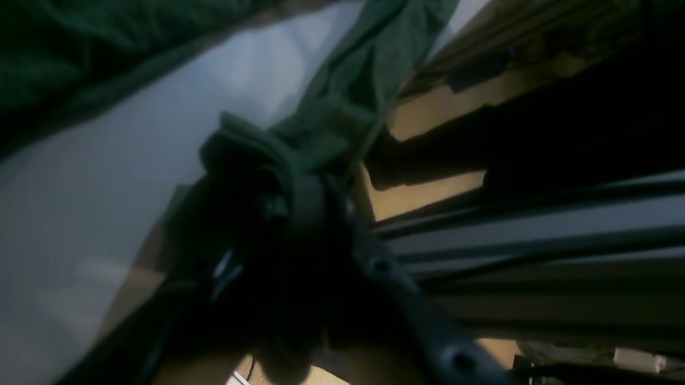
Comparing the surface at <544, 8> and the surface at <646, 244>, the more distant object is the surface at <544, 8>.
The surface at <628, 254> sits 18.7 centimeters from the camera.
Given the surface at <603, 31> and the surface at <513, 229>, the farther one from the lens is the surface at <603, 31>.
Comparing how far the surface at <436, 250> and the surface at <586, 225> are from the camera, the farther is the surface at <436, 250>.
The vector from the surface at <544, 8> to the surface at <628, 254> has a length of 81.2 centimeters.
